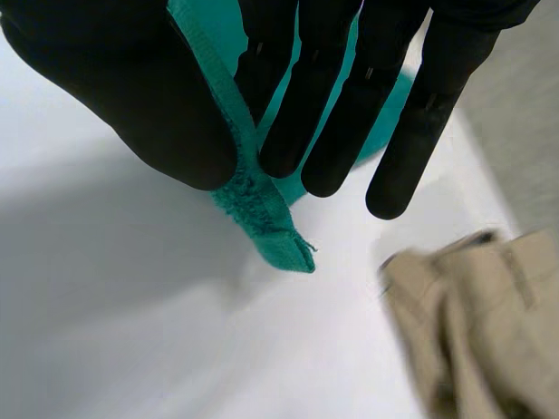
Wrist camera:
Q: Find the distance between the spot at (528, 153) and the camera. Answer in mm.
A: 545
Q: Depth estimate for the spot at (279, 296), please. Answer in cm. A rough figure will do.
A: 20
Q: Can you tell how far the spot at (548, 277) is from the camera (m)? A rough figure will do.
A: 0.30
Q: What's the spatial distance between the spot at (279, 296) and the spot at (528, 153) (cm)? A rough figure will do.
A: 53
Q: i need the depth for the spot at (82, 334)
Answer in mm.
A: 142
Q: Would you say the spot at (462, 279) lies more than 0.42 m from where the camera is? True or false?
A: false
